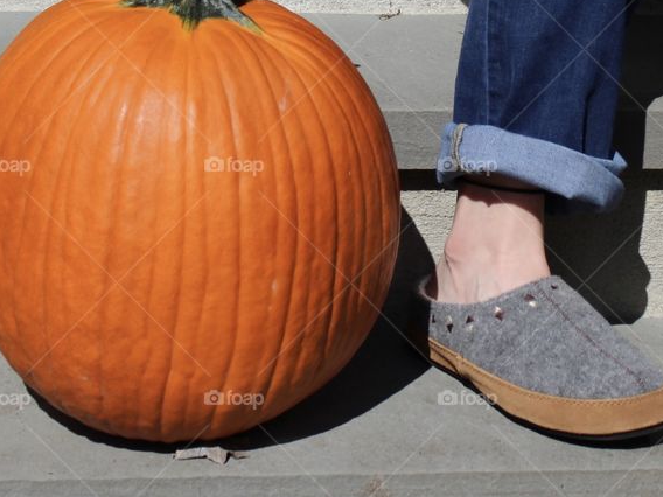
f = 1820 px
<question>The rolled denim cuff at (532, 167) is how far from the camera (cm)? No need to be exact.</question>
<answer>Roughly 158 cm</answer>
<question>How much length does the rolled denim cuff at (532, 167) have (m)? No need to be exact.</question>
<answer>Roughly 0.16 m</answer>
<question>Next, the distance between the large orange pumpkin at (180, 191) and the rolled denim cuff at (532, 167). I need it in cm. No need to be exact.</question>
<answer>Roughly 32 cm</answer>
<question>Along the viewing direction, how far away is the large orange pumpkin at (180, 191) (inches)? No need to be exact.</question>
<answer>Roughly 56 in</answer>
